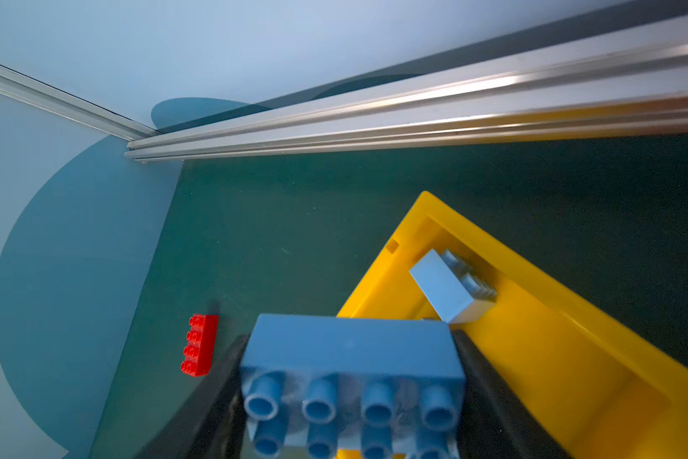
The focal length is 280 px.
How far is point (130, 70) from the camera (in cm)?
36.1
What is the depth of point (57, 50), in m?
0.354
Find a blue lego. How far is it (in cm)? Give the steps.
Location: (357, 384)
Opposite edges: (242, 385), (463, 392)
Size in the image = √((463 - 242)² + (392 - 385)²) = 221 px
Actual size ≈ 5.9 cm
Distance from the camera = focal length × actual size / size in the image = 280 × 5.9 / 221 = 7.5 cm
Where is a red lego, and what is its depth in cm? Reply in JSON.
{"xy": [197, 353], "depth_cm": 34.5}
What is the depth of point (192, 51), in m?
0.300
